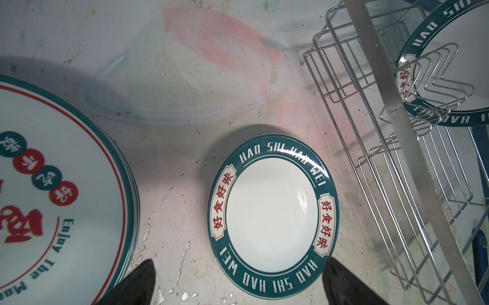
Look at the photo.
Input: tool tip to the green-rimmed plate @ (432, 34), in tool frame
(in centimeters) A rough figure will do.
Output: You'd move 30 centimetres to the right, 14 centimetres up and 26 centimetres forward.
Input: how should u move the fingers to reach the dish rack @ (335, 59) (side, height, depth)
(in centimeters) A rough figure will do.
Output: Looks like 17 centimetres to the right, 11 centimetres up and 28 centimetres forward.
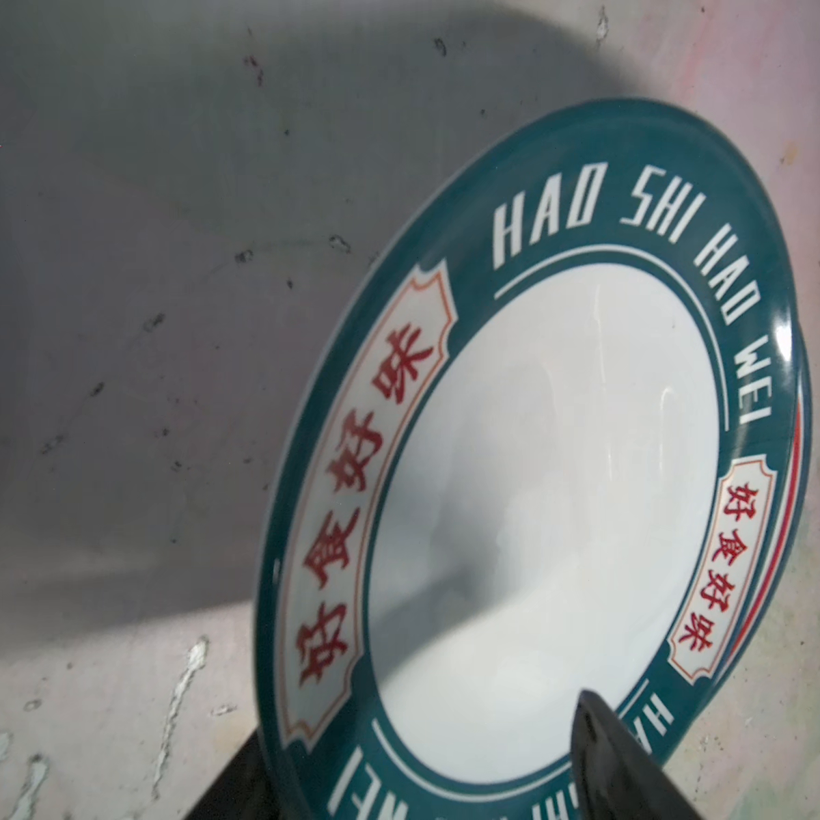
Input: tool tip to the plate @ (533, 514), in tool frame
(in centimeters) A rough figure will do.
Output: You'd move 3 centimetres to the right, 1 centimetre up and 5 centimetres forward.
